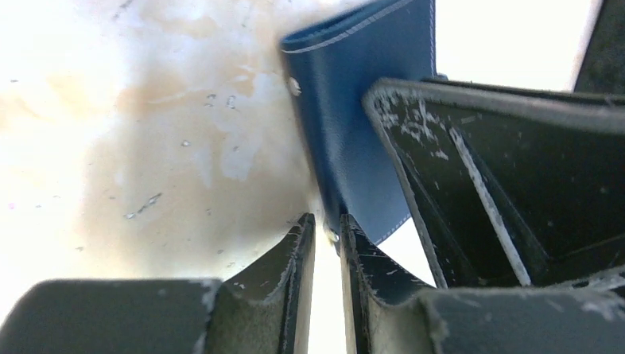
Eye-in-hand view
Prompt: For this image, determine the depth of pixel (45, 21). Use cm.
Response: About 7.5cm from the camera.

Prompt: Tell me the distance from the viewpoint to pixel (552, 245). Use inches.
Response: The camera is 3.5in from pixel (552, 245).

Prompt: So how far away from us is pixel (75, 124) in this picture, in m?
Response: Close to 0.084m.

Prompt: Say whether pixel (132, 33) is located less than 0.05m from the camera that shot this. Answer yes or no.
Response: no

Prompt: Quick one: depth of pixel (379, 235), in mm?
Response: About 170mm from the camera.

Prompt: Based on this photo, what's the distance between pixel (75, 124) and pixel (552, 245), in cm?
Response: roughly 12.5cm

